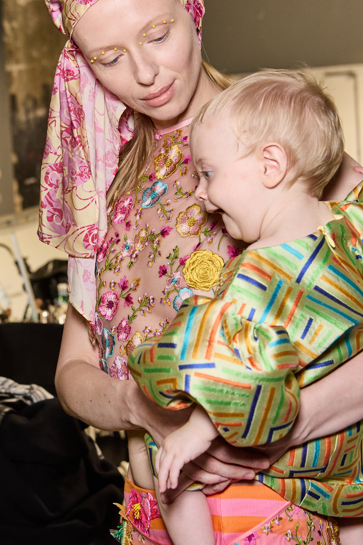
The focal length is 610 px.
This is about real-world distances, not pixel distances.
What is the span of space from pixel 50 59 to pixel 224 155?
4.89m

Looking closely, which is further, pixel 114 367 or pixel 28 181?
pixel 28 181

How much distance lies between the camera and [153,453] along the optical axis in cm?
100

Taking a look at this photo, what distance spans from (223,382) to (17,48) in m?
5.10

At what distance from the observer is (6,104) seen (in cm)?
510

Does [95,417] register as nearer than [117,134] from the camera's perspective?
Yes

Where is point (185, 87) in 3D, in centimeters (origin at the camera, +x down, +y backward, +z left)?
(-35, -116, -1)

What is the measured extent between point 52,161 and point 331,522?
2.98ft

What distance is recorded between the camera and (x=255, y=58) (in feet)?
16.3

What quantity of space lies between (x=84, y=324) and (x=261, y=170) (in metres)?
0.58

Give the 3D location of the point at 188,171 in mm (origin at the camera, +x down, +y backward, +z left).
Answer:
(-201, -1219, -14)

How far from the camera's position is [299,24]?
475cm

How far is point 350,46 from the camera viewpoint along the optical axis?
4.72 meters

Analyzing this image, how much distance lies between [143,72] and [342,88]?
4.15 m

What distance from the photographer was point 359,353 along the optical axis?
0.94m

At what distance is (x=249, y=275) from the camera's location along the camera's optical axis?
0.83 meters

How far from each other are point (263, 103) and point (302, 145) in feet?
0.29

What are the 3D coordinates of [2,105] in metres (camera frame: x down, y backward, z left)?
(-1.39, -5.04, 1.49)

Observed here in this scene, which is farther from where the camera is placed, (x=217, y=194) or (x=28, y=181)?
(x=28, y=181)

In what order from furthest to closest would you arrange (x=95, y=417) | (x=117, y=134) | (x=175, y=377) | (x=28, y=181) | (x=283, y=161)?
1. (x=28, y=181)
2. (x=117, y=134)
3. (x=95, y=417)
4. (x=283, y=161)
5. (x=175, y=377)

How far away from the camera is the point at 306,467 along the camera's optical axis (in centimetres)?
92

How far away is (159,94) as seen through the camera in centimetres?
114

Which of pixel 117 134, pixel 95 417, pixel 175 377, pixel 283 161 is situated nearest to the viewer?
pixel 175 377
